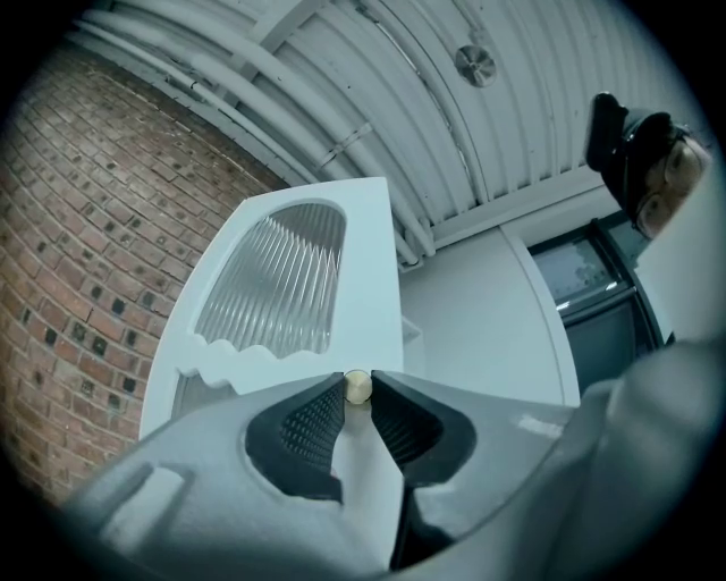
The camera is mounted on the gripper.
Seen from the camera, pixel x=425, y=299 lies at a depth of 55.2 inches.
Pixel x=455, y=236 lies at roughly 53.4 inches from the camera.
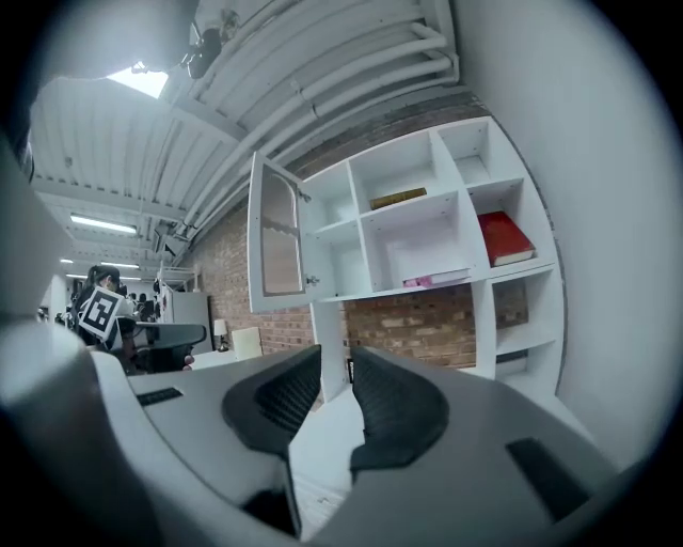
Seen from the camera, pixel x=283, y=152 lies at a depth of 47.3 inches.
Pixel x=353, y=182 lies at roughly 26.8 inches from the camera.
